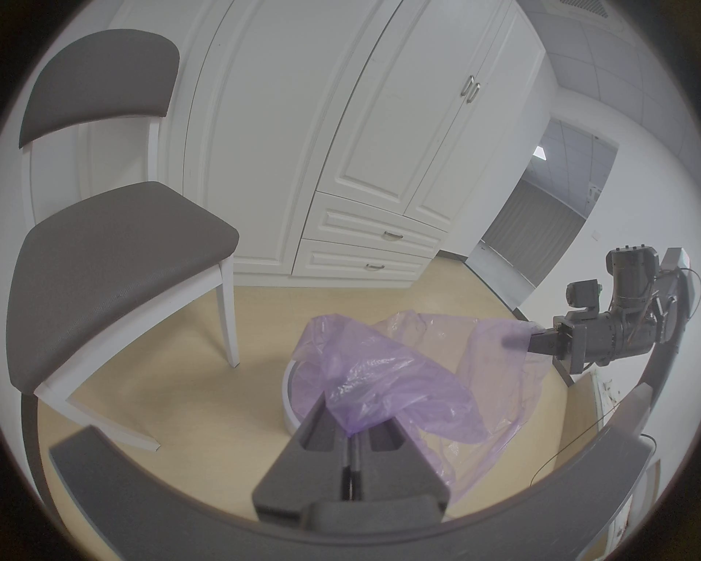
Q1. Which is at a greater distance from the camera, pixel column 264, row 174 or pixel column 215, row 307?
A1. Pixel column 215, row 307.

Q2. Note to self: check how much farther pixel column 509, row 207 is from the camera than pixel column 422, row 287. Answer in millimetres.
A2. Approx. 3452 millimeters.

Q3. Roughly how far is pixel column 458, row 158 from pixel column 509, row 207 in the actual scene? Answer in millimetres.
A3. Approx. 6550 millimeters.

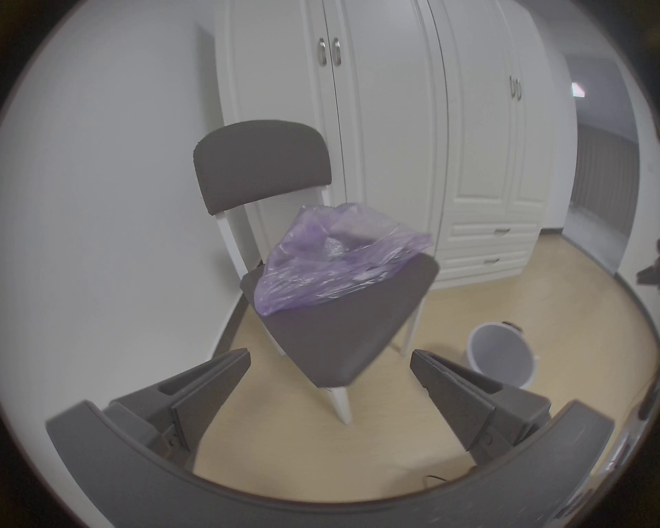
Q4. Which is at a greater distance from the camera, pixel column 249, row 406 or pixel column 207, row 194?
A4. Pixel column 249, row 406.

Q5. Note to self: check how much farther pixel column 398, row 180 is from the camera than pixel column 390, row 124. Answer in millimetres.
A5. Approx. 108 millimeters.

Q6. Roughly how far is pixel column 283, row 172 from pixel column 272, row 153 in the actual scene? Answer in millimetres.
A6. Approx. 58 millimeters.

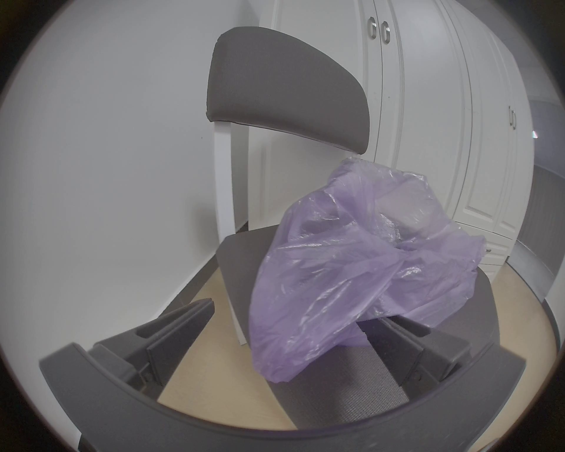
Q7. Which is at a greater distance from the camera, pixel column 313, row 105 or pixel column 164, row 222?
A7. Pixel column 164, row 222.

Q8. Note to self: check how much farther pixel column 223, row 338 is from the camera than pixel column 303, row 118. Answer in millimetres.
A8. Approx. 224 millimeters.

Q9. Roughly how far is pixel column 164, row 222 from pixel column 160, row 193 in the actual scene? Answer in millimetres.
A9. Approx. 94 millimeters.

